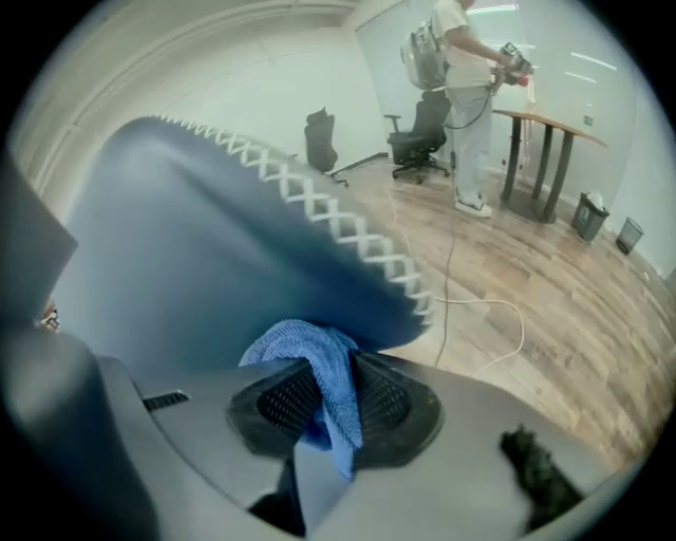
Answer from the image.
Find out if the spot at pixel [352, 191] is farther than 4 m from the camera No
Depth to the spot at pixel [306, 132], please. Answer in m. The depth is 1.71 m.
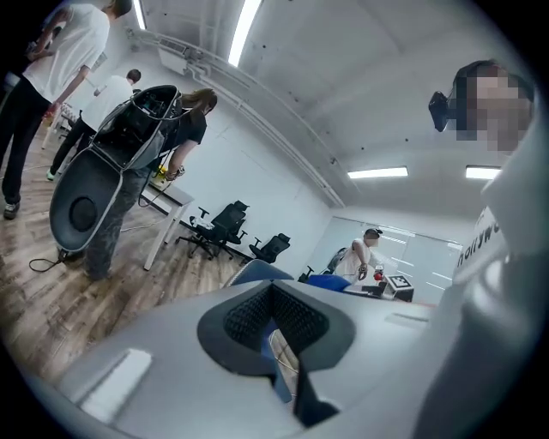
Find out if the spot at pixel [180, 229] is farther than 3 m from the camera No
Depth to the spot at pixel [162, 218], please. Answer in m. The depth is 2.04 m.
